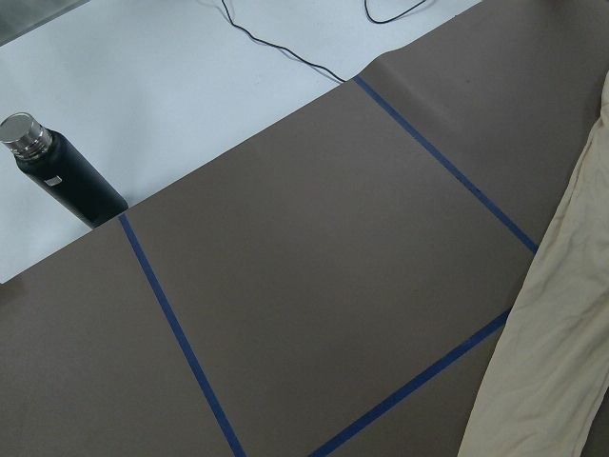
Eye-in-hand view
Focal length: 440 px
Prompt: Let me know whether point (446, 398) is farther from the camera than 7 inches. Return a boolean.
Response: True

Prompt: Let me know whether point (280, 218) is farther from the camera than 47 inches. Return a boolean.
Response: False

Prompt: Let me know whether point (422, 318) is farther from the camera than 10 inches. Return a boolean.
Response: True

Prompt: Let me know whether point (49, 362) is farther from the camera than 30 inches. Return a boolean.
Response: False

Prompt: Let me know whether point (328, 377) is farther from the camera than 32 inches. Return a boolean.
Response: False

Prompt: Let me know whether point (442, 203) is farther from the camera than 10 inches. Return a boolean.
Response: True

Prompt: Point (586, 342) is how far from the camera in inches? Number only.
Response: 18.2

Prompt: How distant is point (49, 362) from point (442, 203) in inches? Number only.
Response: 20.4

